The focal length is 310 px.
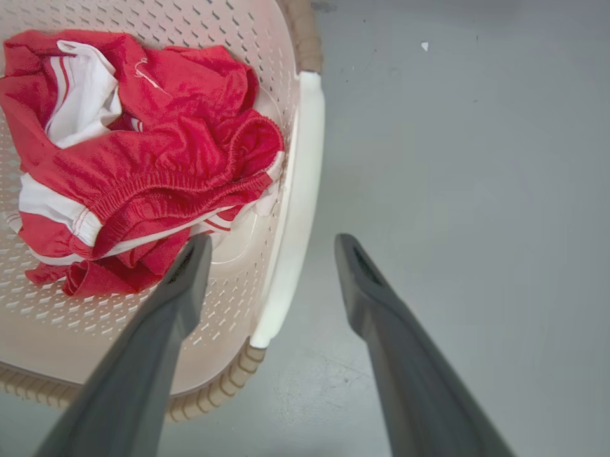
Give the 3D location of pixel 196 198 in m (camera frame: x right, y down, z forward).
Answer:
(-0.085, -0.023, 0.234)

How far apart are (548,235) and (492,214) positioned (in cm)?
5.6

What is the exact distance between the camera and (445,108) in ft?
0.940

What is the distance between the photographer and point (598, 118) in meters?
0.287

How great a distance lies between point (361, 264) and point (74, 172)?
218mm

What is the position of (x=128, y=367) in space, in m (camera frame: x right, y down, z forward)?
(-0.037, 0.029, 0.061)

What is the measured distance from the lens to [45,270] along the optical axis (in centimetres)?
23.2

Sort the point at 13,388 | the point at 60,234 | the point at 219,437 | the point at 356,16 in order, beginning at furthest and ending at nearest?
the point at 219,437 > the point at 356,16 > the point at 60,234 > the point at 13,388

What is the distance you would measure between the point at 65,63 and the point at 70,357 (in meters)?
0.257

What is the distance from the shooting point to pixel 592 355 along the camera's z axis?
33.1cm

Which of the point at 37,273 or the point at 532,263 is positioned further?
the point at 532,263

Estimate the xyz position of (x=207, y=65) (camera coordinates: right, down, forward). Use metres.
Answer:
(-0.075, -0.126, 0.231)

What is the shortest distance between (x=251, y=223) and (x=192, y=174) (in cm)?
7.5

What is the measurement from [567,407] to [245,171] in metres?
0.409

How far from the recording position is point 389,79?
282mm

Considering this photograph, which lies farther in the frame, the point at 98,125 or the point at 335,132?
the point at 335,132

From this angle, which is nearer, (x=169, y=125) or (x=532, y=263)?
(x=169, y=125)

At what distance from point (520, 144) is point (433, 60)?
10.6 cm

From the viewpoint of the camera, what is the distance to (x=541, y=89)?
0.283 meters

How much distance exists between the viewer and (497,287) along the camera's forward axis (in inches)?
12.45

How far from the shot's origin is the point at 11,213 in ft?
0.872

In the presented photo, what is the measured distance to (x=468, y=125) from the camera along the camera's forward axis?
0.289 metres

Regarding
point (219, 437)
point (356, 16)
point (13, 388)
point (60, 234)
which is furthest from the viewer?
point (219, 437)
